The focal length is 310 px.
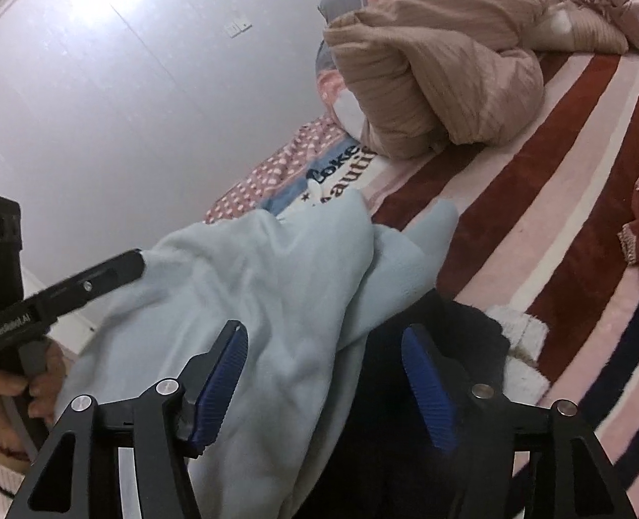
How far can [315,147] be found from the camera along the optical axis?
0.774 metres

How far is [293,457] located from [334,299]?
7.5 centimetres

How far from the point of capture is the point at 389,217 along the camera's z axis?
455 millimetres

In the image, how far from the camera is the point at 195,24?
56.03 inches

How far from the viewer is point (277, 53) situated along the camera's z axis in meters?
1.734

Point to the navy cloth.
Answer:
[404,411]

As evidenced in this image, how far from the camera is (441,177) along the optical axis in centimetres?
44.3

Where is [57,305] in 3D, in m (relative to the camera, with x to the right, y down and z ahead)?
(-0.153, 0.029, 0.132)

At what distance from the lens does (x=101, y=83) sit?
131.8 centimetres

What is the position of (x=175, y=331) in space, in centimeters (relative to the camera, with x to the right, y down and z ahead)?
(-8.1, 4.1, 15.9)

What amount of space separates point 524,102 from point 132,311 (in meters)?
0.569

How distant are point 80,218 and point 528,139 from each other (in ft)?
7.348

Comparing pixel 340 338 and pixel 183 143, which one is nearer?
pixel 340 338

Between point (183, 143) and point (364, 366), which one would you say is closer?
point (364, 366)

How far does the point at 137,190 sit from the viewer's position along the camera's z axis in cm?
170.0

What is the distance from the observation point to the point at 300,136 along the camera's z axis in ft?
2.896

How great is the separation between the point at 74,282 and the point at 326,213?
15.9 cm

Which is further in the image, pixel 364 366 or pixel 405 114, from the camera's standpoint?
pixel 405 114
